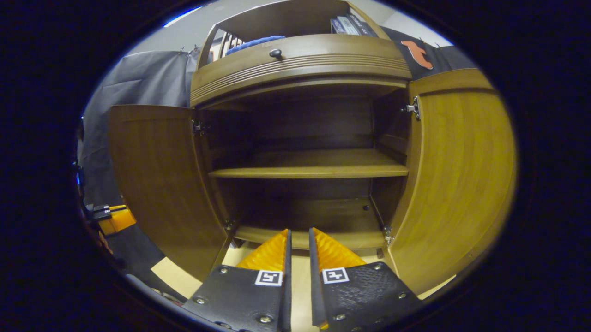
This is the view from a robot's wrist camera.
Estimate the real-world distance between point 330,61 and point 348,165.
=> ~27.7 centimeters.
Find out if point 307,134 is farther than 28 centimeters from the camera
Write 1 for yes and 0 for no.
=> 1
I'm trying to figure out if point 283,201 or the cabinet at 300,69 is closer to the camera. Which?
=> The cabinet at 300,69.
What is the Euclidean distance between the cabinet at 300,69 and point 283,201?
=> ~62.9 centimeters.
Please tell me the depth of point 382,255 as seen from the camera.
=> ~37.2 centimeters.
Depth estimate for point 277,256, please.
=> ~9.6 centimeters.
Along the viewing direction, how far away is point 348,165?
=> ~35.2 centimeters.
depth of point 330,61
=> ~20.9 centimeters.
